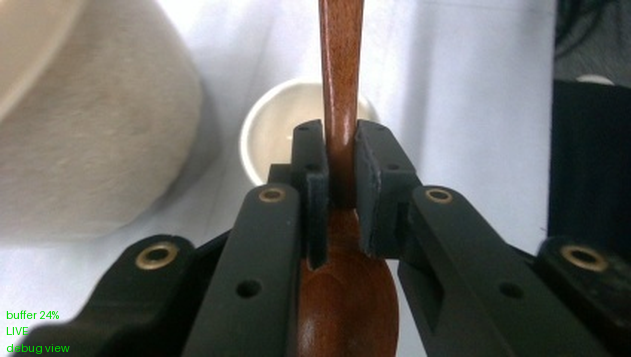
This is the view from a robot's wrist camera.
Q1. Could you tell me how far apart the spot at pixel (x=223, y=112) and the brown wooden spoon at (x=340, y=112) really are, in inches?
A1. approximately 6.0 inches

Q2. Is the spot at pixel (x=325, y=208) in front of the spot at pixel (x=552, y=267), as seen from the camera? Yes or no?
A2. no

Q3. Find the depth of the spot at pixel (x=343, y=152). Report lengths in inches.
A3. approximately 4.3 inches

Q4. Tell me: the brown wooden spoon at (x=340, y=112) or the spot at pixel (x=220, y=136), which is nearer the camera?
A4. the brown wooden spoon at (x=340, y=112)

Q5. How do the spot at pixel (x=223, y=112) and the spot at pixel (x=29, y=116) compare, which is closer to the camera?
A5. the spot at pixel (x=29, y=116)

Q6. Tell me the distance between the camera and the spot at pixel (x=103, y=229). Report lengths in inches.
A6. approximately 7.5 inches

